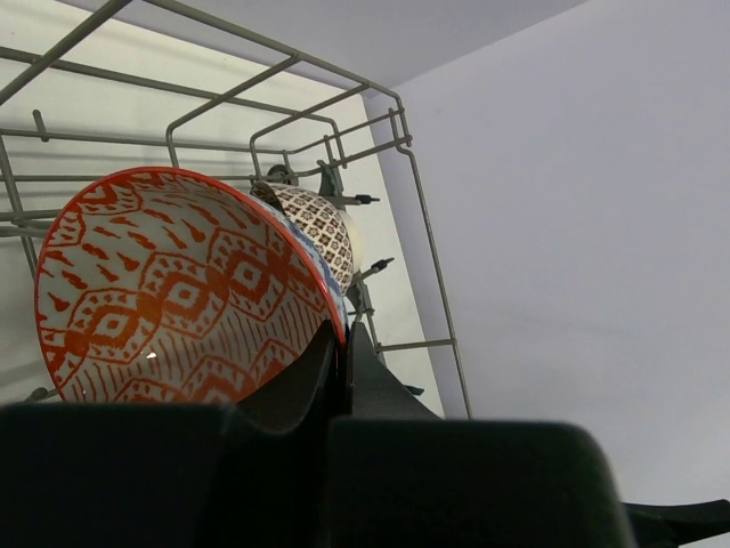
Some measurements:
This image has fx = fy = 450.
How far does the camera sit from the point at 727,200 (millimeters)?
Around 561 millimeters.

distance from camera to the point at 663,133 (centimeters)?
It's 57.6 centimeters away.

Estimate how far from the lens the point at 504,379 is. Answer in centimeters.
About 74.9 centimeters from the camera.

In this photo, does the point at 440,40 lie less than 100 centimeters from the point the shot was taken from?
Yes

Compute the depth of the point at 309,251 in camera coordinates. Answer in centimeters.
About 13.6 centimeters.

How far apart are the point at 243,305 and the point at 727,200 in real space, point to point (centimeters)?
64.5 centimeters or so.

